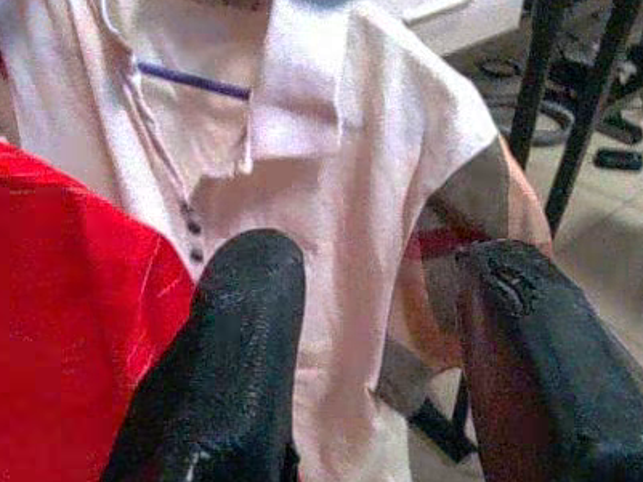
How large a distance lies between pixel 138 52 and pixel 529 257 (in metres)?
0.31

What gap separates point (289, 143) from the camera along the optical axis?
1.052 ft

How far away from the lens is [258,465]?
0.207ft

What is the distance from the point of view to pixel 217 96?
35.0 centimetres

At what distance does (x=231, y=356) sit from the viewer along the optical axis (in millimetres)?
69

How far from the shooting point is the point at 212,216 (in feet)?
1.24

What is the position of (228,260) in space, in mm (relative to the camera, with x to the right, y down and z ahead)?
(-12, 2, 87)

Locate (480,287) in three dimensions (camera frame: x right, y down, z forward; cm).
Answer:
(2.0, 0.6, 8.4)

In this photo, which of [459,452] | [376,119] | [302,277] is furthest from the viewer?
[459,452]

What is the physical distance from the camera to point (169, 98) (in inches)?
14.13

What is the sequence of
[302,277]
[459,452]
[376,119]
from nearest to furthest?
[302,277] < [376,119] < [459,452]

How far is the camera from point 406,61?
0.29 metres

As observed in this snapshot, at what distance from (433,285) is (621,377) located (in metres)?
0.31

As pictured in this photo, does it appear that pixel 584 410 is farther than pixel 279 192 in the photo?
No

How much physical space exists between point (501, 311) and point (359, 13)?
239 millimetres

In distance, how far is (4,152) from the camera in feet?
0.62

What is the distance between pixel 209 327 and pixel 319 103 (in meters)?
0.24

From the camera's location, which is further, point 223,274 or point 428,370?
point 428,370

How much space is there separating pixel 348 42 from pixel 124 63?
0.424ft

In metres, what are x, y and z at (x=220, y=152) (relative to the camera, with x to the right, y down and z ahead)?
(-0.057, -0.049, 0.363)

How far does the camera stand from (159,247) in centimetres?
21.3

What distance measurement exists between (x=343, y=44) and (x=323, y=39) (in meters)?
0.01

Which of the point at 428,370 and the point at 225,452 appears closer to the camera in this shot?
the point at 225,452
